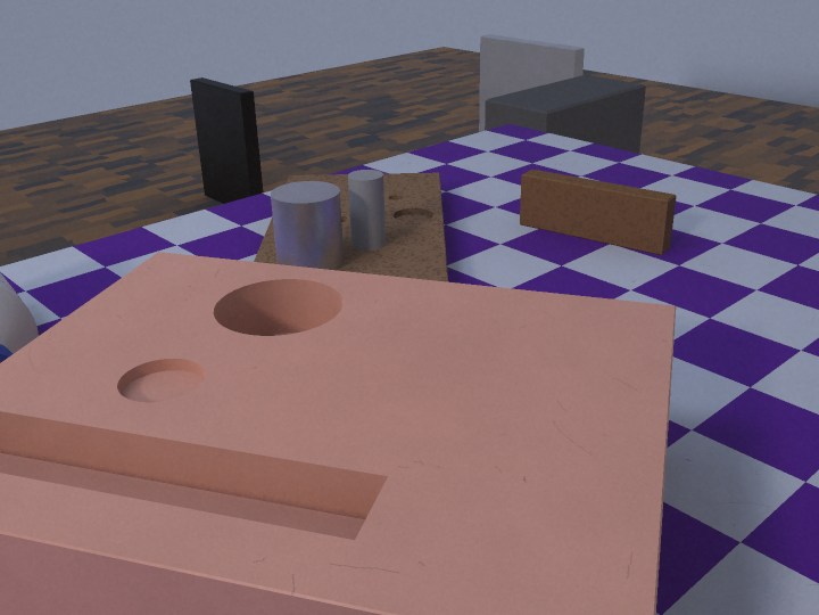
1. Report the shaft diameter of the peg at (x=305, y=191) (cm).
4
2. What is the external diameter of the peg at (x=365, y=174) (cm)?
2
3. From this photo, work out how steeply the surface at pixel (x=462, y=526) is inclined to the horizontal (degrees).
0
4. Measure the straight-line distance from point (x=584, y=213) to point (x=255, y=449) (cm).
34
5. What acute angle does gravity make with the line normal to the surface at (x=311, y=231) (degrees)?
90
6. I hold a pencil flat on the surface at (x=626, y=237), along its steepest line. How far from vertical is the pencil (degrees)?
0
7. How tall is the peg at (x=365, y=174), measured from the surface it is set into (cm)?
4
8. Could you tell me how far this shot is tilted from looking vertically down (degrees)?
64
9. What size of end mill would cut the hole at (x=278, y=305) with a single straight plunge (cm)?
5
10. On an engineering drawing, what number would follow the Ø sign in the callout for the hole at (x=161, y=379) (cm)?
3
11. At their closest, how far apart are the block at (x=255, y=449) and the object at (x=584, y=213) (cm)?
19
